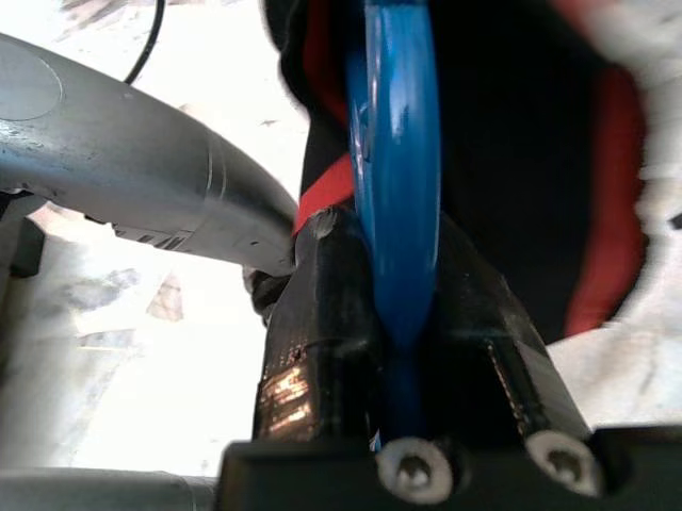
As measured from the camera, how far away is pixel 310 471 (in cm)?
5.6

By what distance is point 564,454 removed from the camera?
61 mm

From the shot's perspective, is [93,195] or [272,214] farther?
[272,214]

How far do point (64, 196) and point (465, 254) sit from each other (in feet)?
0.783

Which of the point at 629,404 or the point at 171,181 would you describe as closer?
the point at 171,181

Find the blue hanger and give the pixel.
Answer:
(396, 192)

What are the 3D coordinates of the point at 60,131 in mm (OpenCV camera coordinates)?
(-144, -59, 217)

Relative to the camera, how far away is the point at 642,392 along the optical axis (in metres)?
0.649

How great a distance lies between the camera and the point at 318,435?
65 millimetres

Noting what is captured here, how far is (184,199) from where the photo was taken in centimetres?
26.9

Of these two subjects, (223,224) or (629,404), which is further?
(629,404)

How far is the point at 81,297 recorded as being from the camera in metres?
0.926

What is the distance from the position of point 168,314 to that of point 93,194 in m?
0.710

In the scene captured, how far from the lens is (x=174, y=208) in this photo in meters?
0.270

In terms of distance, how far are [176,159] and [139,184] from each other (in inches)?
1.06

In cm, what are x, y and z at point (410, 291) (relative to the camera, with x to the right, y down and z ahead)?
(0.9, 0.6, 5.9)

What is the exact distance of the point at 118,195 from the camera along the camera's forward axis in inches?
9.63

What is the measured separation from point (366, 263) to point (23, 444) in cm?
109.7
